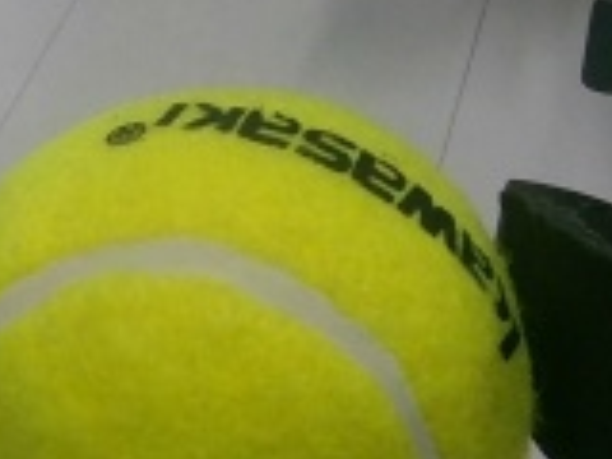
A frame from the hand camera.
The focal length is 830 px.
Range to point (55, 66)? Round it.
7 inches
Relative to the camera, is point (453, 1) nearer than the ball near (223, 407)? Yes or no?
no
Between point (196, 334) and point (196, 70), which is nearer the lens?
point (196, 334)
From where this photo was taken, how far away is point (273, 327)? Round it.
3 inches
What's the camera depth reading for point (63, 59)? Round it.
7 inches
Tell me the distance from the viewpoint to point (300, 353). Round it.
3 inches
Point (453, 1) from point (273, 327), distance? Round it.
7 inches
